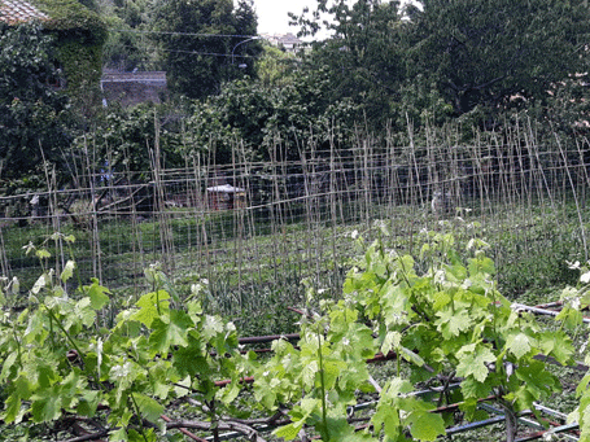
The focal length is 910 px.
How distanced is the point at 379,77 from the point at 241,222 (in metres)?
8.96

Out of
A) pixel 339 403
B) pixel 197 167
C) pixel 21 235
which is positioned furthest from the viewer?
pixel 21 235

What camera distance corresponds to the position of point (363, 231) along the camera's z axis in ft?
31.1

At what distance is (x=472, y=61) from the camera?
704 inches

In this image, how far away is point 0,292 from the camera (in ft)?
11.8

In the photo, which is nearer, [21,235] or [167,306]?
[167,306]

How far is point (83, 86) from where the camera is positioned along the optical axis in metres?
17.8

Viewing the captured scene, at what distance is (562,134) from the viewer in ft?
55.5

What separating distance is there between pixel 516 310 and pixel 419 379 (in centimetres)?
45

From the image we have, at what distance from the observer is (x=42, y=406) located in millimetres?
3073

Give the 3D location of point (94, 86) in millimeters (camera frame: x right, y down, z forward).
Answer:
(-3827, -2602, 18190)

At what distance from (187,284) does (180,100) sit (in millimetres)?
18937

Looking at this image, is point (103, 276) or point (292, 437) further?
point (103, 276)

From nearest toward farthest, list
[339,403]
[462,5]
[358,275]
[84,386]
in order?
1. [339,403]
2. [84,386]
3. [358,275]
4. [462,5]

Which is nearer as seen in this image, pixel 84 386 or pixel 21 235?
pixel 84 386

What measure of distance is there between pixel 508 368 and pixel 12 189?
12.0 m

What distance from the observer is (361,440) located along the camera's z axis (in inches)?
92.8

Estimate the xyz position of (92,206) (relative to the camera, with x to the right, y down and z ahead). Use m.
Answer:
(-1.71, -0.12, 8.07)

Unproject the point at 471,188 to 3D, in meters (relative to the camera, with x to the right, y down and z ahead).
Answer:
(2.30, -0.43, 11.70)

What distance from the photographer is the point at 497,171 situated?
11.4 meters

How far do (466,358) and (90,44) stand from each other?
53.9 feet

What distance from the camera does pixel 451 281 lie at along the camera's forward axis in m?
3.23

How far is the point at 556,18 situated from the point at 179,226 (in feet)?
29.2
